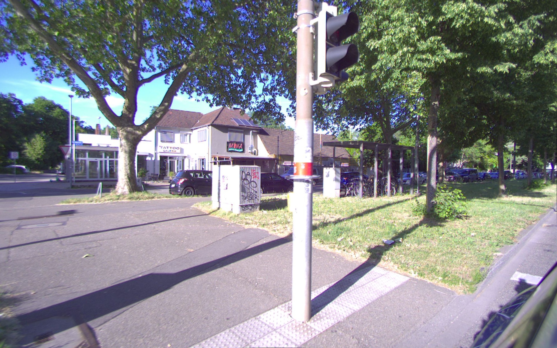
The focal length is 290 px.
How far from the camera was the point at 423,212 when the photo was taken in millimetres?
8441

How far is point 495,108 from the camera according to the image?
593 inches

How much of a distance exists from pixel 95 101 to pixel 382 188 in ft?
46.6

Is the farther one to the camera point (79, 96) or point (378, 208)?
point (79, 96)

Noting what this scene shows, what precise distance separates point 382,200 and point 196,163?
28.7 m

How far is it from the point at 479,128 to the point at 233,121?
26.0 meters

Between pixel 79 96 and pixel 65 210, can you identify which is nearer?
pixel 65 210

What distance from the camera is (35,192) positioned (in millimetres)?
20066

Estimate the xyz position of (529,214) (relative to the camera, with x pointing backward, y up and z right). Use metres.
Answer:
(-8.95, -1.30, 7.93)

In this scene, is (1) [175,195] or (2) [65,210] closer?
(2) [65,210]

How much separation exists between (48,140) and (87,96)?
196 feet

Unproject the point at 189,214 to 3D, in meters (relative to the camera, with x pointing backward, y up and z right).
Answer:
(-8.39, -1.23, -2.50)

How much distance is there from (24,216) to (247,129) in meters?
29.2

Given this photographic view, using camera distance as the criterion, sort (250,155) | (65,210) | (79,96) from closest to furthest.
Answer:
(65,210) → (79,96) → (250,155)

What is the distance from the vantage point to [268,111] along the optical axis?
19.4 m

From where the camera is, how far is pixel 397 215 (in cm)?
875

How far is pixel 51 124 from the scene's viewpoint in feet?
215

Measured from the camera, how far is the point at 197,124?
37.9 m

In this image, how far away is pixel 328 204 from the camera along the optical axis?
10665mm

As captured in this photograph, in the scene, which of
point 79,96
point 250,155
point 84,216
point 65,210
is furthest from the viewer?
point 250,155

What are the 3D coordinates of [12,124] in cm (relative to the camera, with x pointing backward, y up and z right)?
(-5831, 896, -5314)

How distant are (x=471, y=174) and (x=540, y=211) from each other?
33.3 m

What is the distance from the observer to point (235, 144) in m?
35.4
